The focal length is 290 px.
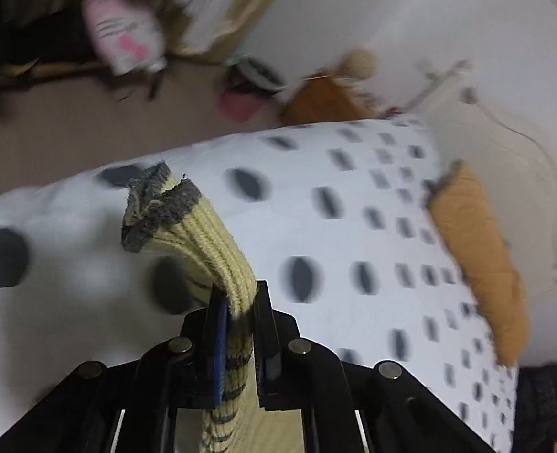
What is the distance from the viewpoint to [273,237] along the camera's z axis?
0.33 m

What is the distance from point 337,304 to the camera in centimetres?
36.4

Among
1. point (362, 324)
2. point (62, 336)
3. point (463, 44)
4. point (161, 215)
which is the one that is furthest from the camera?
point (463, 44)

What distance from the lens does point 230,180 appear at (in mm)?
327

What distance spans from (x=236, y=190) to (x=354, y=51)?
5.287 feet

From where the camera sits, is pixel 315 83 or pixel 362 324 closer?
pixel 362 324

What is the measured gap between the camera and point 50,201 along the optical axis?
0.19 metres

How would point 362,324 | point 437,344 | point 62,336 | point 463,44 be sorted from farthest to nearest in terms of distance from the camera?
point 463,44
point 437,344
point 362,324
point 62,336

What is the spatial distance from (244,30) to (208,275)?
5.693 feet

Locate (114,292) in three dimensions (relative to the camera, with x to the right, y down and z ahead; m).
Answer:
(-0.123, 0.052, 0.193)

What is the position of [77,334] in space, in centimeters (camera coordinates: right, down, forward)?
(-14.0, 8.0, 16.3)

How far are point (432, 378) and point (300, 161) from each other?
19.18 inches

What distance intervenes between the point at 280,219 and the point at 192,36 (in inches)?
39.90

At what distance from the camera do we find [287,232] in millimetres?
354

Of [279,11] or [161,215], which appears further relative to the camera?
[279,11]

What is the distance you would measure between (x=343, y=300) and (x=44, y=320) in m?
0.34

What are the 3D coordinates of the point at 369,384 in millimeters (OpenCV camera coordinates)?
(26, 43, 70)

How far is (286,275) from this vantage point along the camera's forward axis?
1.065 feet

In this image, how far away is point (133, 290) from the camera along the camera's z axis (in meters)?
0.20

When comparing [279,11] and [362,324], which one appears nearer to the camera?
[362,324]

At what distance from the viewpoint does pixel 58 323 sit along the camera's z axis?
0.513 ft

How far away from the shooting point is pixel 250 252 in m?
0.30

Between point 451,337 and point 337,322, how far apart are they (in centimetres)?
46.0
